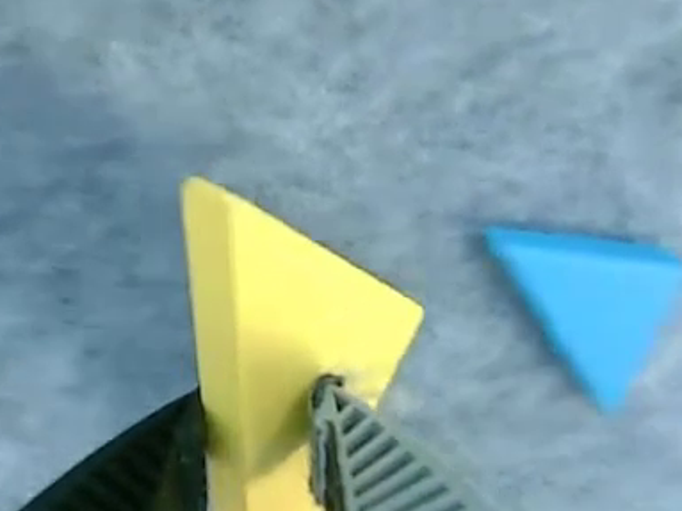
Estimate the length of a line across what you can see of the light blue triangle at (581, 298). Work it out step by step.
Physical size ≈ 3.4 cm
Edges: (484, 247), (655, 338)
Apparent size = √((655 - 484)² + (338 - 247)²) = 194 px
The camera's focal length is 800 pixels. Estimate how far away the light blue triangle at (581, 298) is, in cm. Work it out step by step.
Distance = focal length × physical size / apparent size = 800 × 3.4 / 194 = 14.0 cm
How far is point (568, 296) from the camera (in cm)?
13.5
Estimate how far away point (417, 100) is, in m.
0.126
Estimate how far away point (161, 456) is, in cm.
11.4
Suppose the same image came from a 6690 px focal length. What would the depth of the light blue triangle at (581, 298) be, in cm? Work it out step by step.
Distance = focal length × physical size / apparent size = 6690 × 3.4 / 194 = 117.2 cm
